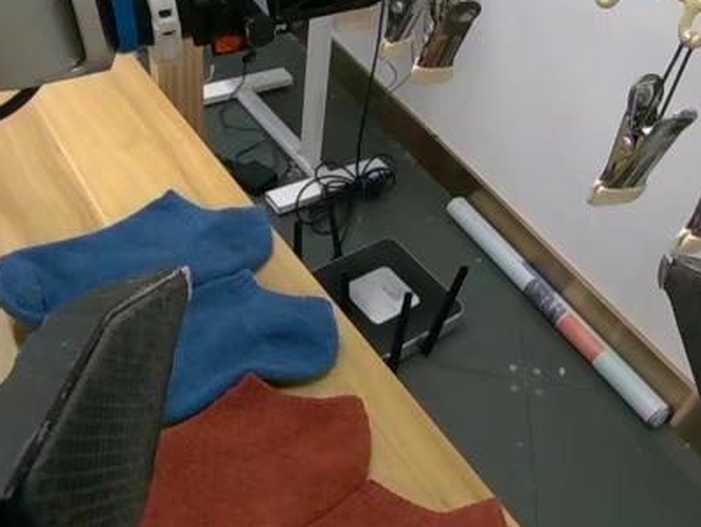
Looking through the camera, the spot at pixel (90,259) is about 42.8 cm away.
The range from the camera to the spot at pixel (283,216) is 137.3 cm.
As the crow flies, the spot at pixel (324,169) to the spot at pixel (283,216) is 15.7 cm.
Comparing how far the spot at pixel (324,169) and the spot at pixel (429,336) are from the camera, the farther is the spot at pixel (324,169).
